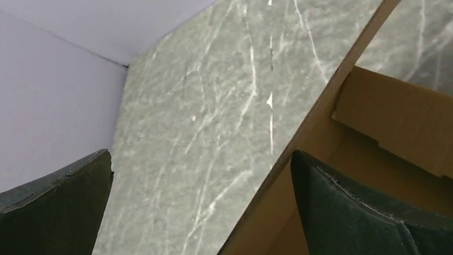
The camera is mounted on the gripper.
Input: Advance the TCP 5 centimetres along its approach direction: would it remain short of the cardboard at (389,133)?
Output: Yep.
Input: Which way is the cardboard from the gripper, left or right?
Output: Right.
